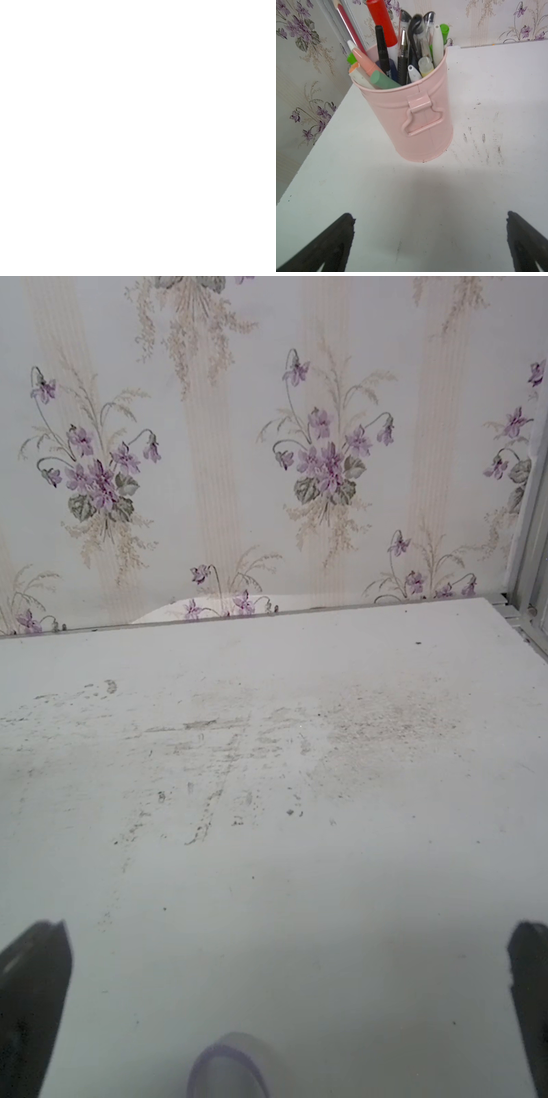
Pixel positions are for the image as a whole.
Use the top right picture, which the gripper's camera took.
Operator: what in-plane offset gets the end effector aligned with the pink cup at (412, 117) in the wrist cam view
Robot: left: 1.8cm, then up: 3.8cm
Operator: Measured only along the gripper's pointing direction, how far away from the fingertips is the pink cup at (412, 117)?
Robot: 6.8cm
